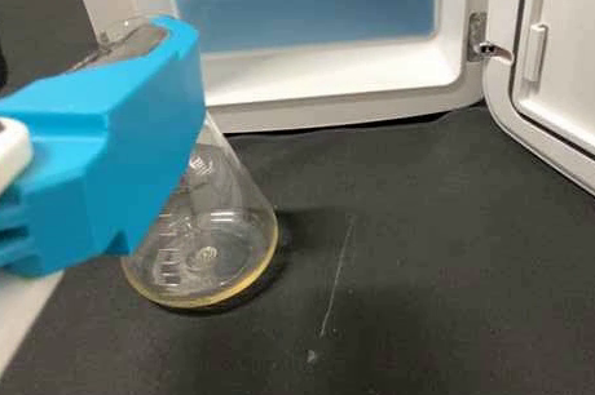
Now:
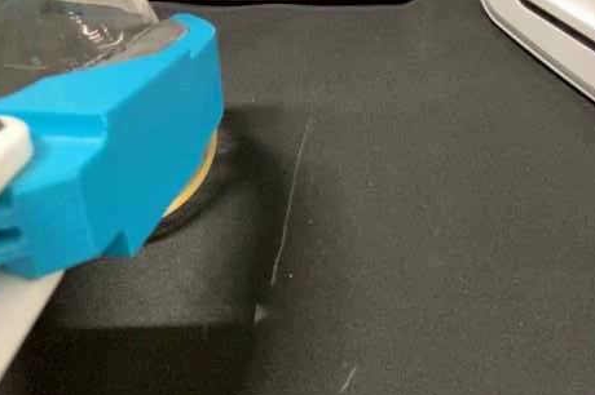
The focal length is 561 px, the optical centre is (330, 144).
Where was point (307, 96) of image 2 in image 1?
[352, 198]
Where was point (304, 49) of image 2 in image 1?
[351, 163]
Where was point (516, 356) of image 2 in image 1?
[502, 387]
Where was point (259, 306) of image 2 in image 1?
[311, 351]
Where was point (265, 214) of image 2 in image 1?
[318, 287]
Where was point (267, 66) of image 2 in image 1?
[323, 177]
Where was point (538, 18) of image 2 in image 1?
[533, 127]
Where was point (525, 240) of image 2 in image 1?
[517, 301]
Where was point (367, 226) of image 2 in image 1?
[393, 293]
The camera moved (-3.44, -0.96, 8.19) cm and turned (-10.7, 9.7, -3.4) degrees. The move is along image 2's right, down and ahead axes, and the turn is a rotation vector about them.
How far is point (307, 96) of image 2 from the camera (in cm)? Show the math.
In image 1: (352, 198)
Lens distortion: small
Without the rotation = (352, 198) rotated by (10.7, -9.7, 3.4) degrees = (256, 91)
Parallax in x = 256 - 307 = -51 px
Pixels from centre = 256 - 330 = -74 px
Depth = (focal length * move right - pixels from centre * move ahead) / parallax = (561 * (-3.44) - (-74) * 8.19) / (-51) = (-1929.84 - (-606.06)) / (-51) = -1323.78 / (-51) = 26.0 cm
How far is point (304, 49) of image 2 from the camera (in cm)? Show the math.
In image 1: (351, 163)
Lens distortion: small
Without the rotation = (351, 163) rotated by (10.7, -9.7, 3.4) degrees = (257, 55)
Parallax in x = 257 - 304 = -47 px
Pixels from centre = 257 - 330 = -73 px
Depth = (focal length * move right - pixels from centre * move ahead) / parallax = (561 * (-3.44) - (-73) * 8.19) / (-47) = (-1929.84 - (-597.87)) / (-47) = -1331.97 / (-47) = 28.3 cm
